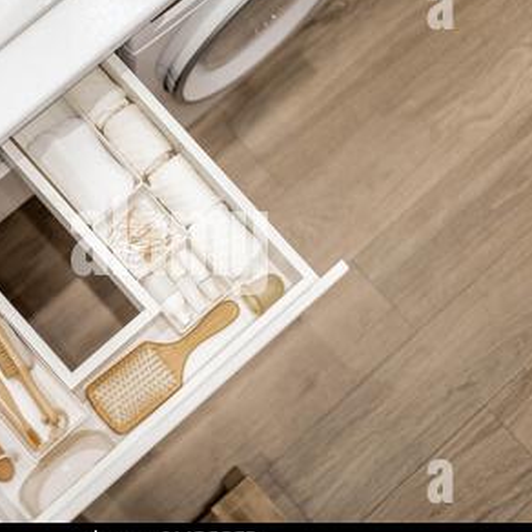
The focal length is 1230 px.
3D distance between the white cloth bundle located at (82, 168) and the long handled wooden brush located at (152, 374) - 0.3 m
depth of the long handled wooden brush located at (152, 374) - 1.6 m
longest extent of the long handled wooden brush located at (152, 374) - 0.2 m
